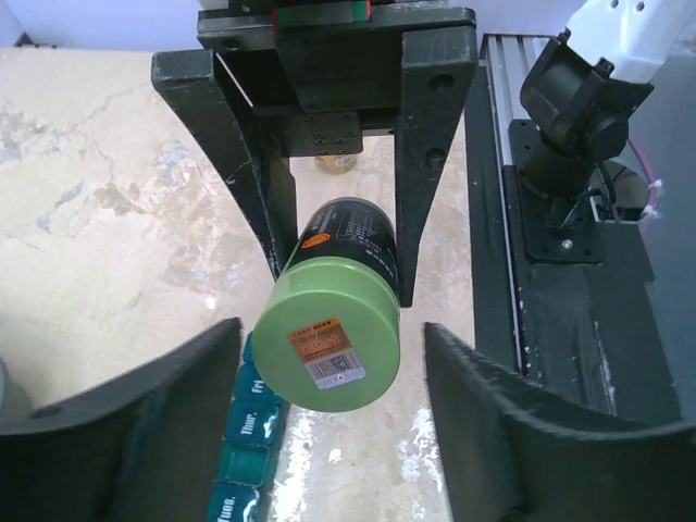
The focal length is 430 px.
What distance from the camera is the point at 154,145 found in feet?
1.682

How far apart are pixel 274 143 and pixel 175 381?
12.7 cm

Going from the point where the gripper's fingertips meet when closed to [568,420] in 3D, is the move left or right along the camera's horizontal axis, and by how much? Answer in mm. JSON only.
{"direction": "right", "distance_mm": 44}

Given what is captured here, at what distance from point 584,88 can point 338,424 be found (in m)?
0.318

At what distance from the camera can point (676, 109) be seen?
506mm

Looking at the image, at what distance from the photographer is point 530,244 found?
0.403 m

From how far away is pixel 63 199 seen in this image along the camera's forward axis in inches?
18.46

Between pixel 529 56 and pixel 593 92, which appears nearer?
pixel 593 92

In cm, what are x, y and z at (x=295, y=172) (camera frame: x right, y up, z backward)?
(-6.7, 10.4, -47.9)

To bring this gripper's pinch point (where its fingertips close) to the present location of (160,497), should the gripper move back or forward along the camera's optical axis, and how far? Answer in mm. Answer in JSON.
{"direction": "back", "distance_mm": 67}

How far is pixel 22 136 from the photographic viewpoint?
53.1 cm

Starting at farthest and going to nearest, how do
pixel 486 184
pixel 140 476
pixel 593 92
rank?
pixel 486 184 → pixel 593 92 → pixel 140 476

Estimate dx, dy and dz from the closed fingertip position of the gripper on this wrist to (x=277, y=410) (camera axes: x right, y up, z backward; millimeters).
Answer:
(-49, -84, -167)

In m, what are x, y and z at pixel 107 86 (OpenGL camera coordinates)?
(-0.346, 0.248, -0.584)

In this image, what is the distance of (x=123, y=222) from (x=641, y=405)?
0.506 meters

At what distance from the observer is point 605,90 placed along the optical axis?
311 millimetres

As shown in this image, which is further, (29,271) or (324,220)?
(29,271)

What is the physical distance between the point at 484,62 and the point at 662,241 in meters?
0.356

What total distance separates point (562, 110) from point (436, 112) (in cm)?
25.5

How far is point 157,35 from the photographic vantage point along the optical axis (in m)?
0.666

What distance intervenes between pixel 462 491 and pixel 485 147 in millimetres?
468

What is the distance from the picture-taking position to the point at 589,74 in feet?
1.028

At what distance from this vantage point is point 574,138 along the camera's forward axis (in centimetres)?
34.3

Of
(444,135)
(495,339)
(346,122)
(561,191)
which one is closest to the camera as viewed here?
(444,135)

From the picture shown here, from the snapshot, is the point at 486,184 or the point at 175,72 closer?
the point at 175,72

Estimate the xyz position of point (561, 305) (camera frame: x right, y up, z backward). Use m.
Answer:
(0.184, -0.036, -0.374)

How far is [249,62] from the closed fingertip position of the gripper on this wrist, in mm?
100
